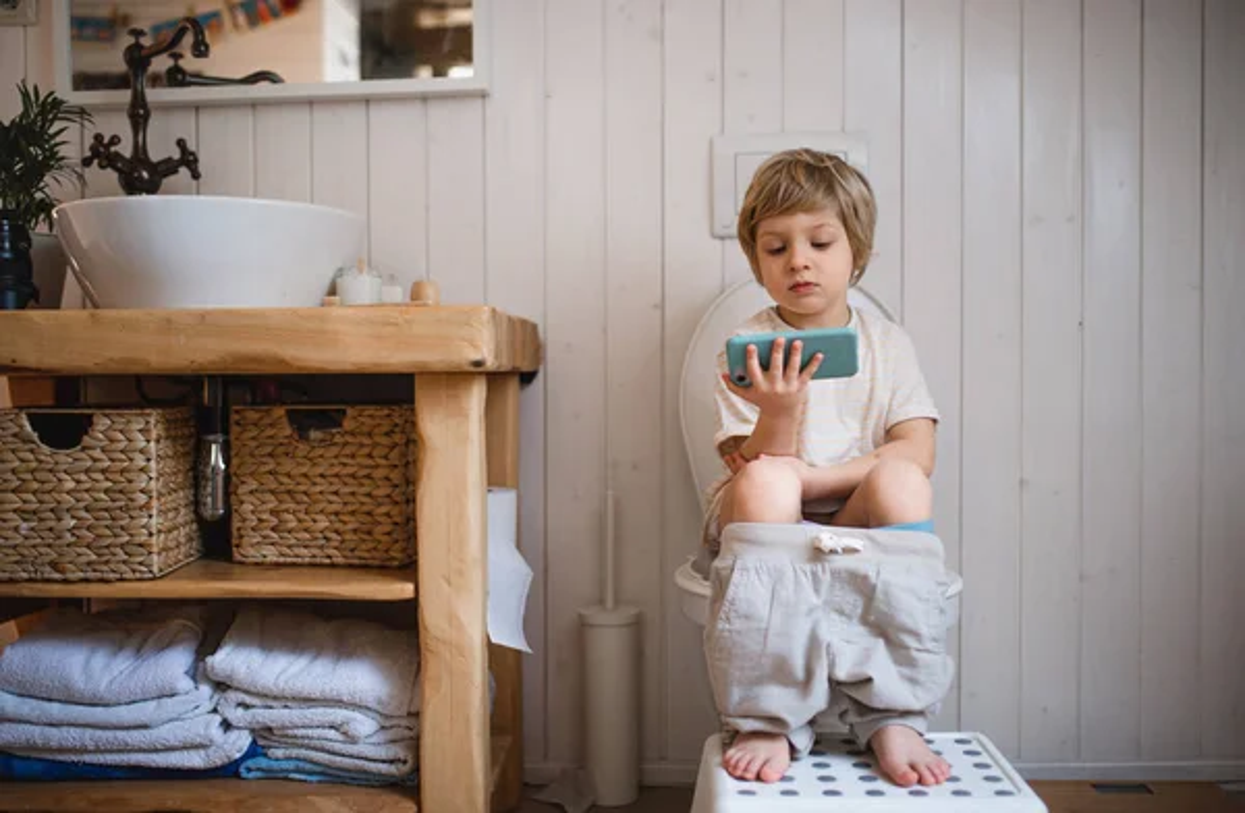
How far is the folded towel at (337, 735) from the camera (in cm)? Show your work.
Edges: (263, 734), (418, 731)
Physical span: about 21.2 cm
Span in pixels = sqrt((418 - 263)^2 + (734 - 731)^2) = 155 px
Focal length: about 970 px
Depth = focal length * physical span / span in pixels = 970 * 21.2 / 155 = 132.7 cm
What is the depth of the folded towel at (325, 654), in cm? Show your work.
Edges: (205, 660), (420, 692)
Physical span: about 30.3 cm
Span in pixels = sqrt((420 - 205)^2 + (692 - 660)^2) = 217 px
Depth = focal length * physical span / span in pixels = 970 * 30.3 / 217 = 135.4 cm
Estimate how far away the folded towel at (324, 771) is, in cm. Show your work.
Edges: (239, 762), (416, 771)
Physical span: about 24.7 cm
Span in pixels = sqrt((416 - 239)^2 + (771 - 762)^2) = 177 px
Depth = focal length * physical span / span in pixels = 970 * 24.7 / 177 = 135.4 cm
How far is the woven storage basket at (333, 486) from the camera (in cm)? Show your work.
Edges: (228, 489), (415, 489)
Physical span: about 26.8 cm
Span in pixels = 415 - 228 = 187 px
Depth = focal length * physical span / span in pixels = 970 * 26.8 / 187 = 139.0 cm
